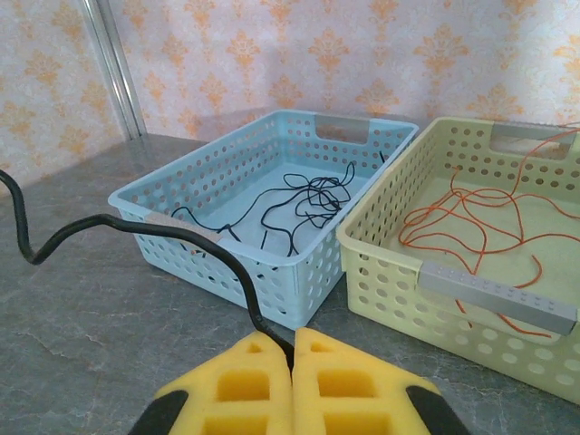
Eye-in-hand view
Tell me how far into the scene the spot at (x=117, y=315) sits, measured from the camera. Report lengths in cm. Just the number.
31.4

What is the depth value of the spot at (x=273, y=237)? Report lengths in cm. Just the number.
39.0

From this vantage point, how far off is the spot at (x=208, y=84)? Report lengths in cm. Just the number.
60.2

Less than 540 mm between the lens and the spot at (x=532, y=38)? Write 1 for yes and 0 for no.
1

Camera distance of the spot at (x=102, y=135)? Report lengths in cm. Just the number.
68.7

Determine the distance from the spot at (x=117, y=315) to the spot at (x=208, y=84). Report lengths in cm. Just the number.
42.4

